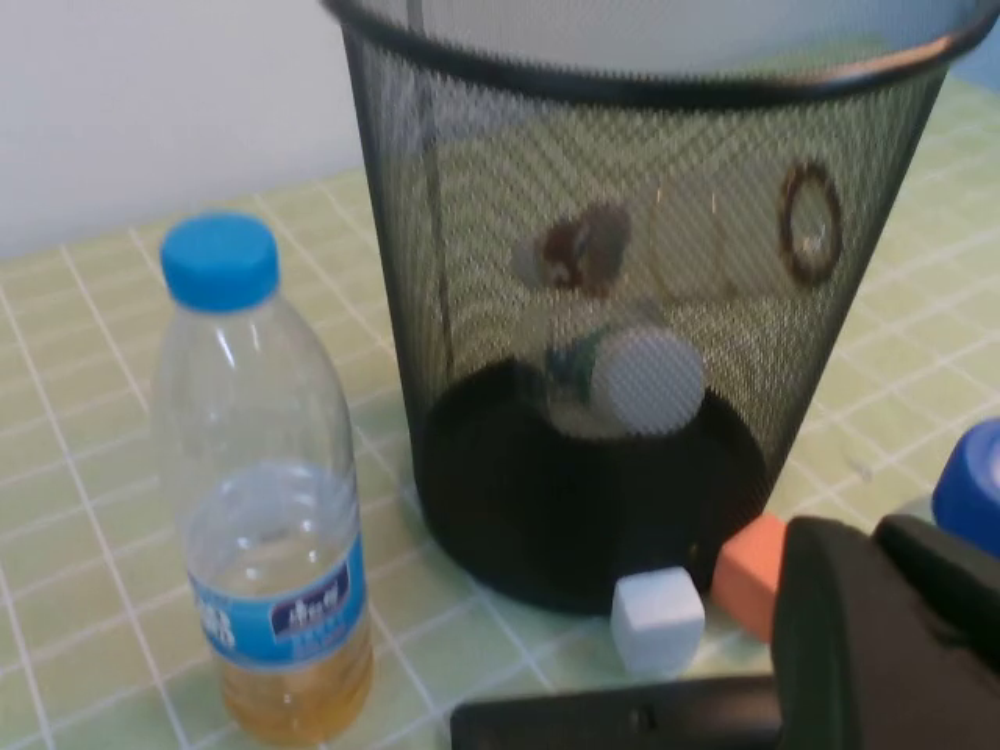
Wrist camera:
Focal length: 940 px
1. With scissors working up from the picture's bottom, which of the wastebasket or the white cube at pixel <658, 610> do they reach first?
The white cube
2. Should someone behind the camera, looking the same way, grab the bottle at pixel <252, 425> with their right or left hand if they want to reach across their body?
Right
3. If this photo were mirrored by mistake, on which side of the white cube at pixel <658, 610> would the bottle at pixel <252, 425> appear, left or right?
Right
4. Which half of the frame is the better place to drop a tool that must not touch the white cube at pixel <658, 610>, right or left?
Left
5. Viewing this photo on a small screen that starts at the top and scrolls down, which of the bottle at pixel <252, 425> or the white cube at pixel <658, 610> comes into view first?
The bottle
